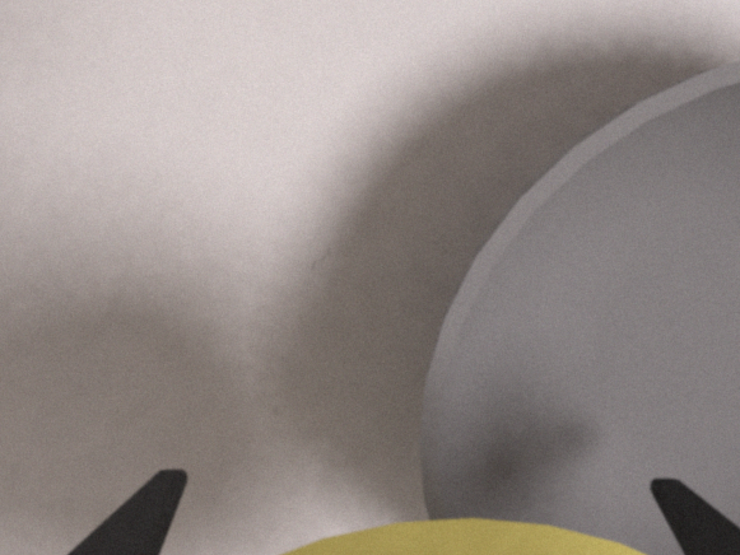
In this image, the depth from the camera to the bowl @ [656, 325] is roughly 6.7 inches.
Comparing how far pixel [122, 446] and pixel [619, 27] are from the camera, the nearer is pixel [619, 27].
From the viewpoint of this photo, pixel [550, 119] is 6.3 inches away.
